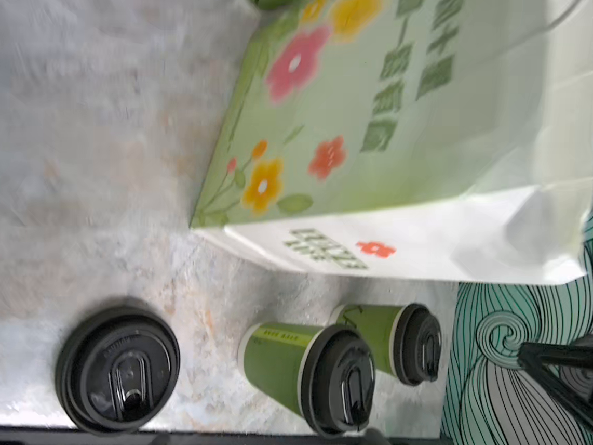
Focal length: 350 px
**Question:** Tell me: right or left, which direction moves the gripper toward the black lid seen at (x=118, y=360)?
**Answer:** left

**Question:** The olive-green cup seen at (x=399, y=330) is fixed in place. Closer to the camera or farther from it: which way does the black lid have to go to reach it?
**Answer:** farther

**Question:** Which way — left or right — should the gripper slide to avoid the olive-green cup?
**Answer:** left

